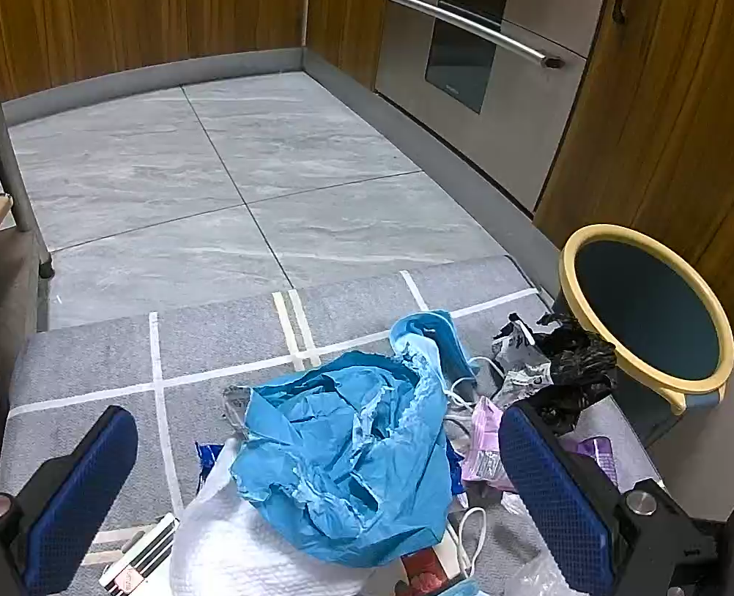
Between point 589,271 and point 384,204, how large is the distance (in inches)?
19.61

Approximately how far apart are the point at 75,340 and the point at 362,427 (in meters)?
0.27

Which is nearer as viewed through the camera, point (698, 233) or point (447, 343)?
point (447, 343)

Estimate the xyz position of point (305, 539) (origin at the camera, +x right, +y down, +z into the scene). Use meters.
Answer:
(-0.026, 0.114, 0.189)

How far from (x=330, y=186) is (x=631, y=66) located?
65.4 centimetres

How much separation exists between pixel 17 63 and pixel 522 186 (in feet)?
4.59

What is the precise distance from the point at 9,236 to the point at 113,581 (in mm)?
621

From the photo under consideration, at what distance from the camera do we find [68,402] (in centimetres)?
29.1

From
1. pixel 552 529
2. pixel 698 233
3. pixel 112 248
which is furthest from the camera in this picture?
pixel 112 248

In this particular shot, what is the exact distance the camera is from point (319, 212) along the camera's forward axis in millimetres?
885

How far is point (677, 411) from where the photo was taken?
1.155 ft

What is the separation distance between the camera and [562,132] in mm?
666

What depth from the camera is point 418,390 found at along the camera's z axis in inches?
10.45

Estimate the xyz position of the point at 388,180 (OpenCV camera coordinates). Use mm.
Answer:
(52, -268, 1006)

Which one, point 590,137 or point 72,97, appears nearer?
point 590,137

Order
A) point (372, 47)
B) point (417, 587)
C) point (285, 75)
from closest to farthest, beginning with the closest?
1. point (417, 587)
2. point (372, 47)
3. point (285, 75)

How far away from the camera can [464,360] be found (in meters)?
0.34

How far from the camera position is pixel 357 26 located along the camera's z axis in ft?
3.54

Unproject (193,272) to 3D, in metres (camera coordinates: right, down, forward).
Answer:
(-0.295, -0.044, 0.724)

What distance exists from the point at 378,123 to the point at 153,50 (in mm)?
746

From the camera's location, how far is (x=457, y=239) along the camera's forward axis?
0.89 meters

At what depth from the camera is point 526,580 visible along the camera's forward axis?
0.25 meters

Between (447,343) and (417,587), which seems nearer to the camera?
(417,587)
